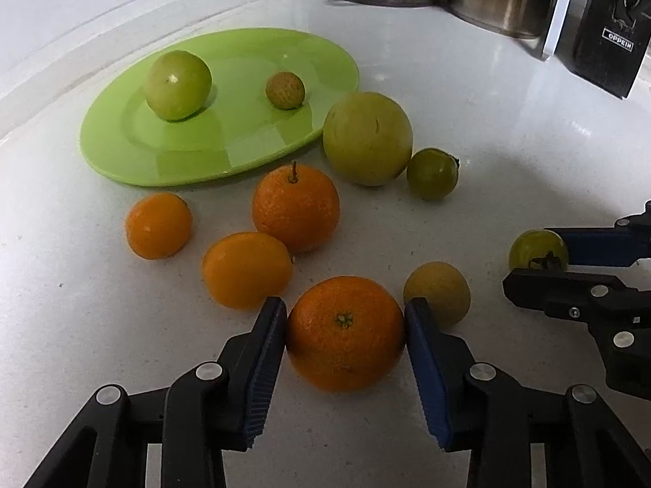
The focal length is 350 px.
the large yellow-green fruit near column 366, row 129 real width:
1.8 in
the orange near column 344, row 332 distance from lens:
4.0 in
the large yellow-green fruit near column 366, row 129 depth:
6.5 in
